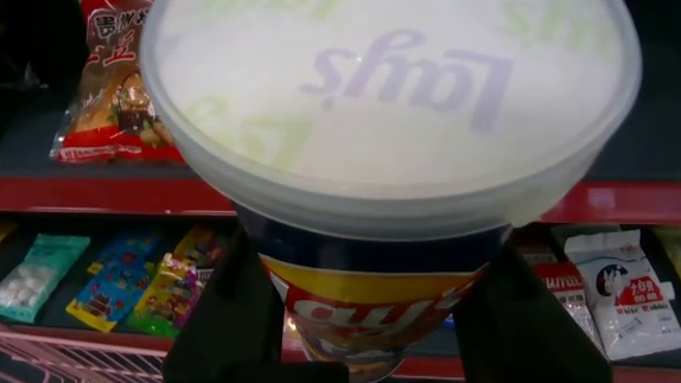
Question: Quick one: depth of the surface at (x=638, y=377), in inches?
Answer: The surface at (x=638, y=377) sits about 24.7 in away.

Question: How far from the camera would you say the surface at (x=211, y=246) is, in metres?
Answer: Roughly 0.847 m from the viewpoint.

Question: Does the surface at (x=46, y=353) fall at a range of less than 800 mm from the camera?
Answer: yes

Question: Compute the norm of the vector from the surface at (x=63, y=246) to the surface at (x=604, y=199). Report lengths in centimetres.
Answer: Roughly 103.2 cm in a straight line.

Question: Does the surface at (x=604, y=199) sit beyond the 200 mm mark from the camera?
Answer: yes

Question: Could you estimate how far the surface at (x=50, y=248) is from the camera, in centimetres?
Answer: The surface at (x=50, y=248) sits about 86.6 cm away.

